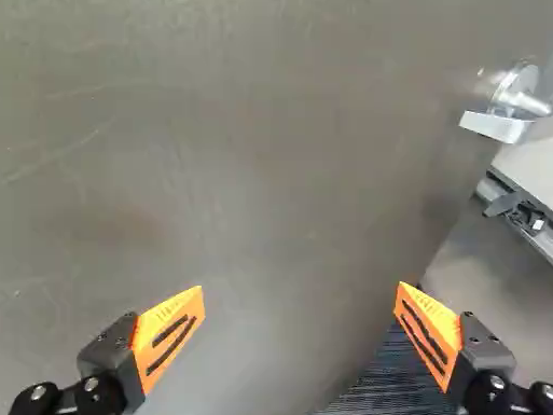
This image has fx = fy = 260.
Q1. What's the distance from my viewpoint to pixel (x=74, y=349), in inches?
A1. 8.1 in.

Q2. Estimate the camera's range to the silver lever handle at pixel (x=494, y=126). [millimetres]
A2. 244 mm.

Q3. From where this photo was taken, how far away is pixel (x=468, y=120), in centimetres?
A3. 25.8 cm.

